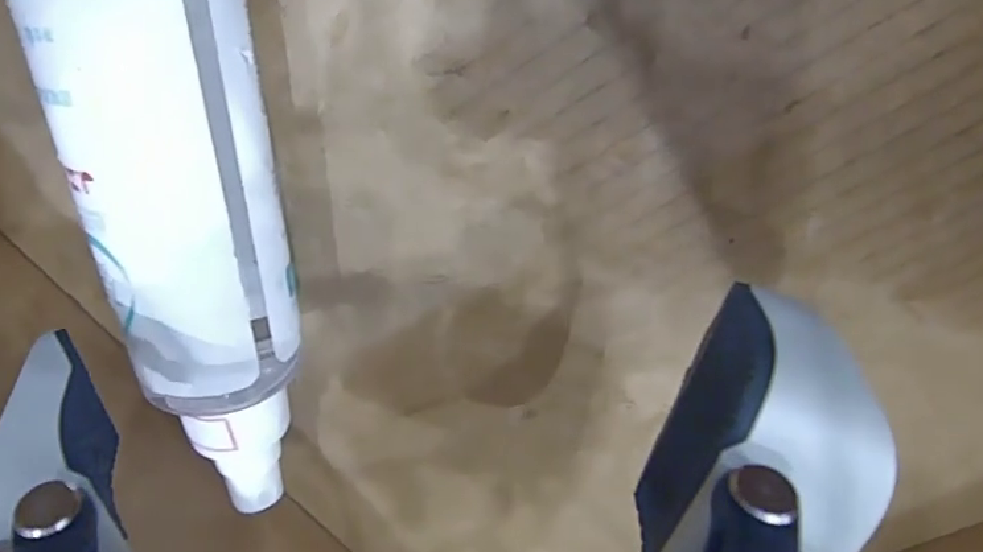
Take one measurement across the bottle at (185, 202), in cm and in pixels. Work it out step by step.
True size ≈ 3.9 cm
Edges: (85, 233), (275, 175)
Size in the image = √((275 − 85)² + (233 − 175)²) = 199 px
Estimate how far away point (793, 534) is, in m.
0.07
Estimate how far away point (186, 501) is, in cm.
17.2
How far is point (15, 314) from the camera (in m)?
0.16
